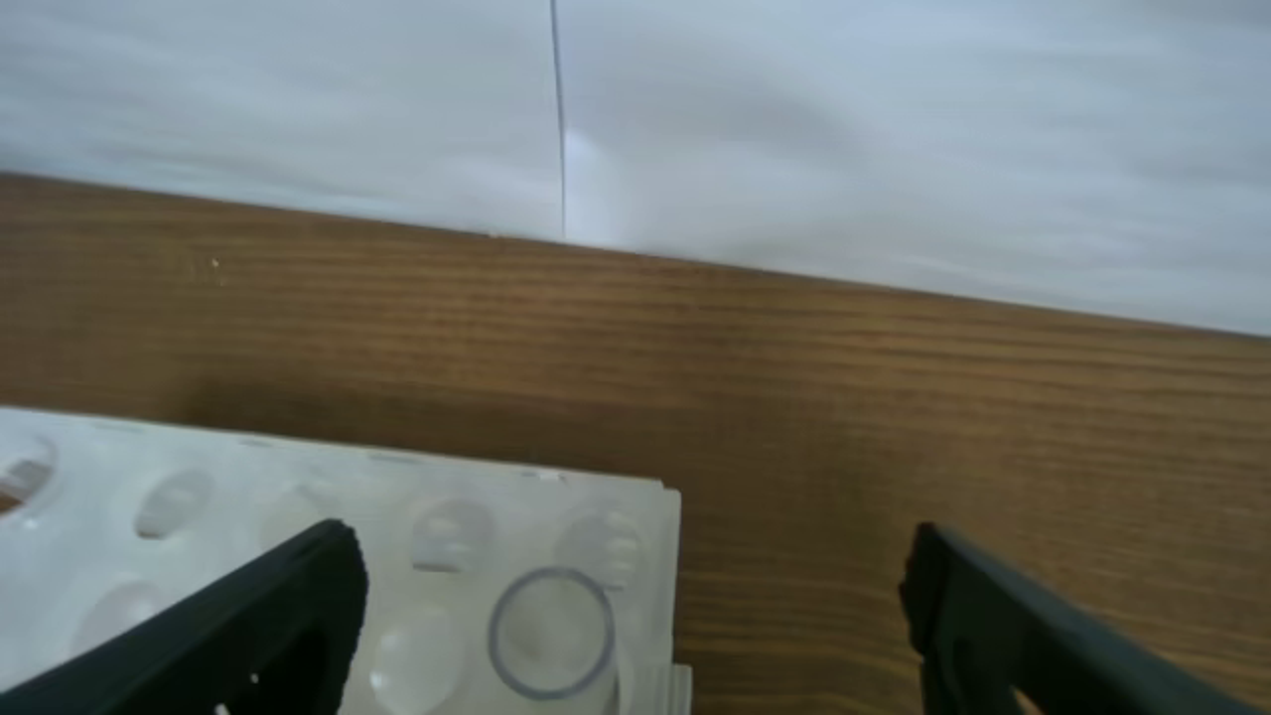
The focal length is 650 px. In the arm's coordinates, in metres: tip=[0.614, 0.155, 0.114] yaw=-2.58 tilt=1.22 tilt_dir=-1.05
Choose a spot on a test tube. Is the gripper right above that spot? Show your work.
Test tube: at (551, 634)
Spot straight below the gripper: (631, 614)
Error right in the picture: about -0.015 m
Error up in the picture: about -0.005 m
Picture right, in the arm's axes = (cos(yaw), sin(yaw)) = (cos(-2.58), sin(-2.58)) = (-0.846, -0.533)
Picture up, in the arm's axes = (-sin(yaw), cos(yaw)) = (0.533, -0.846)
Move = error right * picture right + error up * picture up = -0.015 * (-0.846, -0.533) + (-0.005) * (0.533, -0.846) = (0.010, 0.012) m
Target = tip + move = (0.614, 0.155) + (0.010, 0.012) = (0.624, 0.167) m
Length of the move = sqrt(0.010^2 + 0.012^2) = 0.016 m
Lined up (within 0.02 m)? 0.016 < 0.02, so yes
